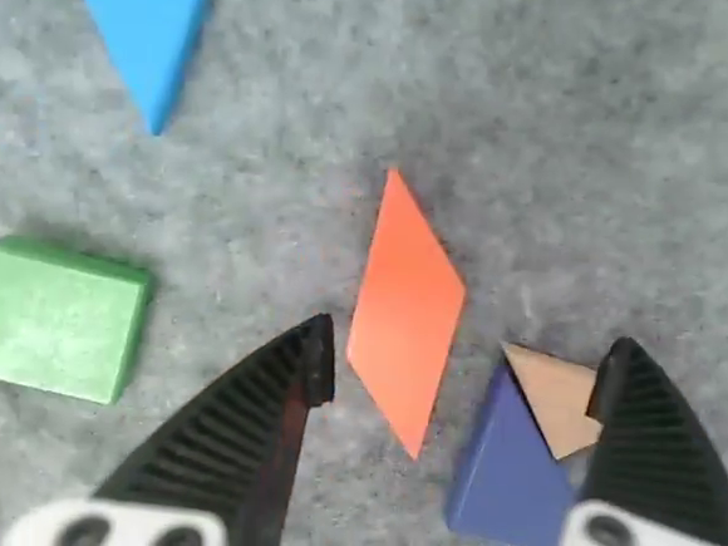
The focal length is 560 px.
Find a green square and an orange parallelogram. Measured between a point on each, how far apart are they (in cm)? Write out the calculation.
Green square: at (60, 318), depth ≈ 14.1 cm
Orange parallelogram: at (406, 308), depth ≈ 14.3 cm
Offset across the image ≈ 8.6 cm
Depth offset = 14.3 - 14.1 = 0.2 cm
Total distance = √(offset across the image² + depth offset²) = √(8.6² + 0.2²) = 8.6 cm
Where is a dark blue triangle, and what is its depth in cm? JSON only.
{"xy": [506, 476], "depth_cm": 15.5}
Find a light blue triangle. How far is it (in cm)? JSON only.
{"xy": [136, 20], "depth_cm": 12.9}
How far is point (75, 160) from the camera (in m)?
0.144
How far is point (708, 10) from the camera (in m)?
0.138
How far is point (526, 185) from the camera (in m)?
0.145
